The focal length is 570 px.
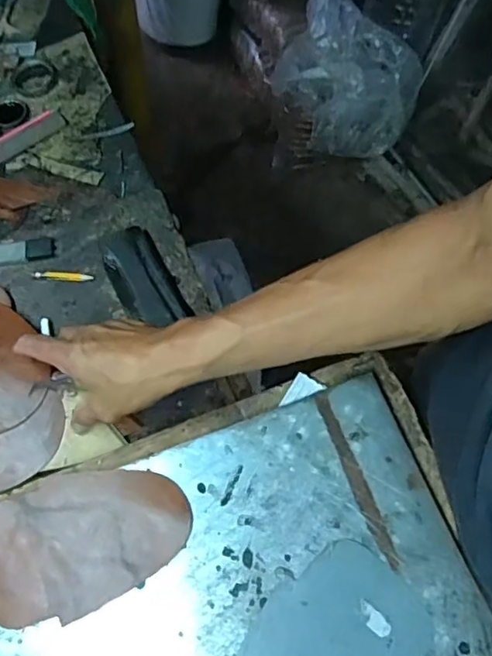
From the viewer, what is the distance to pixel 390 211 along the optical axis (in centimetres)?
164.8

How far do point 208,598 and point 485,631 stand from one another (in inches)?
7.64

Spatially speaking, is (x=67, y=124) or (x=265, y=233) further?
(x=265, y=233)

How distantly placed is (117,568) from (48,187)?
0.421 meters

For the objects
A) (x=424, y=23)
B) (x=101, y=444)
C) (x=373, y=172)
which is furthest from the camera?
(x=373, y=172)

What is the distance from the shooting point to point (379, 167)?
162.2 cm

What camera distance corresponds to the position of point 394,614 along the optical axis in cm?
41.6

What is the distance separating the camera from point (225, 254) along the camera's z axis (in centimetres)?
141.1

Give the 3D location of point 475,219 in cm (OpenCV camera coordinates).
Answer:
(13.3, -6.3, 34.6)

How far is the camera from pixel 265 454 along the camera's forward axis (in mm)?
459

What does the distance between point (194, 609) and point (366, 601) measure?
12.5 cm

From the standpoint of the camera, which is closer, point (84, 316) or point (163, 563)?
point (163, 563)

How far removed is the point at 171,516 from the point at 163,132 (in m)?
1.418

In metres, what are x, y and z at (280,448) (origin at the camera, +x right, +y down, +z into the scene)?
(0.027, 0.096, 0.459)

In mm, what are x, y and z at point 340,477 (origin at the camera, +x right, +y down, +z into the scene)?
(72, 116, 450)

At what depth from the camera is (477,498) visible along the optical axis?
1.273 ft

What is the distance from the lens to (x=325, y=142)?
4.979ft

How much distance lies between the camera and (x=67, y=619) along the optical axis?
1.367ft

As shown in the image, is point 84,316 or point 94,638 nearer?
point 94,638

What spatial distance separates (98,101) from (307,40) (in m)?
1.053

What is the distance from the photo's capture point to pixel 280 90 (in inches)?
60.56

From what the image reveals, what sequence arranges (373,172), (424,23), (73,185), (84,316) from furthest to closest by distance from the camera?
1. (373,172)
2. (424,23)
3. (73,185)
4. (84,316)

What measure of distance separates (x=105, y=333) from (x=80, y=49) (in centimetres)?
46.7
